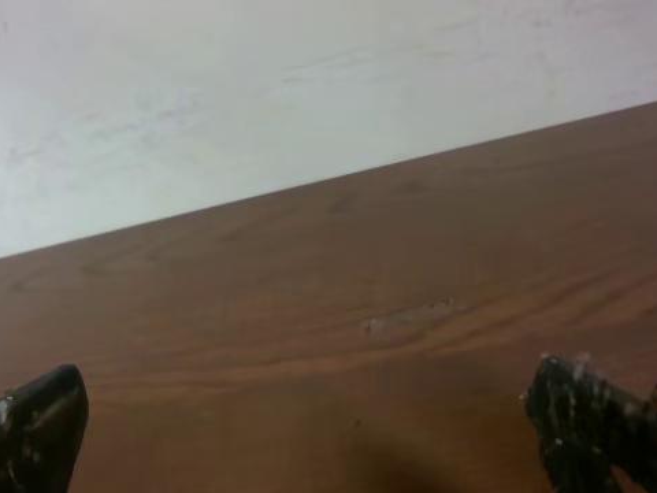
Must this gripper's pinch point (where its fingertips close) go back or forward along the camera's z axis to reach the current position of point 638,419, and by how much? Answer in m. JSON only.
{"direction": "back", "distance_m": 0.022}

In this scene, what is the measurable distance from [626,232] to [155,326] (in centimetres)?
41.7

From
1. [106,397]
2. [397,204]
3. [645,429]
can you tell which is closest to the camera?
[645,429]

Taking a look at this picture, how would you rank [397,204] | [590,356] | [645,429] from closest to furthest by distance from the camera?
[645,429] < [590,356] < [397,204]

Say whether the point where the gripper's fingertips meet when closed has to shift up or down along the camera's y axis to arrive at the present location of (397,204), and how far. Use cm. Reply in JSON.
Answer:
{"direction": "up", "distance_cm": 8.1}

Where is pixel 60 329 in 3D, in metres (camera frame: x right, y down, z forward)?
(-0.281, 0.087, 0.445)

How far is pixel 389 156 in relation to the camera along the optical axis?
0.612m

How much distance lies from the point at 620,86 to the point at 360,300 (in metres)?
0.465

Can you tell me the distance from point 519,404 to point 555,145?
36.4 centimetres

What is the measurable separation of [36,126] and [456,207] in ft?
1.797

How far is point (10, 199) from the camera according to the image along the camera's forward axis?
2.026 feet

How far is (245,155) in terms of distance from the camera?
1.979ft

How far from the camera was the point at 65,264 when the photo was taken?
57.1 cm

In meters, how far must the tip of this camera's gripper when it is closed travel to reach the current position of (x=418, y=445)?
0.193

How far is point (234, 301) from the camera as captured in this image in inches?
16.38

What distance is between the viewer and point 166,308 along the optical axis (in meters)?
0.433

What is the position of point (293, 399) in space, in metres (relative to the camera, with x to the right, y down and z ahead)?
(-0.025, 0.106, 0.307)

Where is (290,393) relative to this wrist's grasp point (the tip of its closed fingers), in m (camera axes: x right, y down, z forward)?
(-0.020, 0.069, 0.218)

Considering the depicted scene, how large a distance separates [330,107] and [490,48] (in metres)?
0.205

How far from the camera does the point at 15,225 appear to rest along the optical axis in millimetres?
639

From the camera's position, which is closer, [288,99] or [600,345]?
[600,345]

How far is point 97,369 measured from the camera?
1.245 ft

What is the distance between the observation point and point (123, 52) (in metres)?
0.529

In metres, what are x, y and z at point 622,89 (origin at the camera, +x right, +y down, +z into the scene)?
(0.369, -0.198, 0.580)

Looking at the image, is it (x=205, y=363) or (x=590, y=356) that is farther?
(x=205, y=363)

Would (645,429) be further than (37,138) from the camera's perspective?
No

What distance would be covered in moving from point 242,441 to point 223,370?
0.230ft
